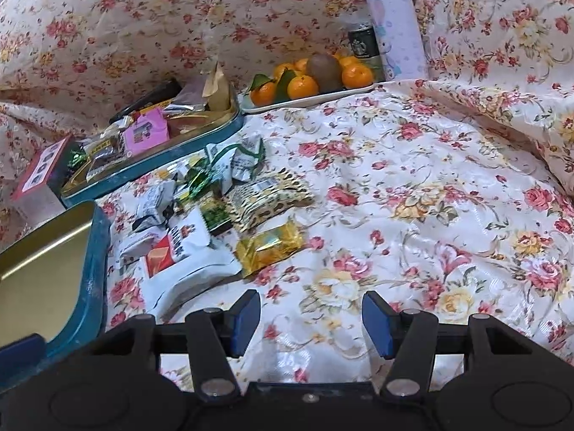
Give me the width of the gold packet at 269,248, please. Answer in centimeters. Somewhere near 2.5 centimeters.
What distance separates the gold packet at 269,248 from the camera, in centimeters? Close to 22.6 centimeters.
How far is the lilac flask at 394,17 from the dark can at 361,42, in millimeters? Somewhere around 78 millimeters.
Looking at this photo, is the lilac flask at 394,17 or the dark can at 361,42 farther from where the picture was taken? I think the dark can.
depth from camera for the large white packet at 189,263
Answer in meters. It's 0.222 meters away.
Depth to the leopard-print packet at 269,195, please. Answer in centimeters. Somewhere near 26.1 centimeters.
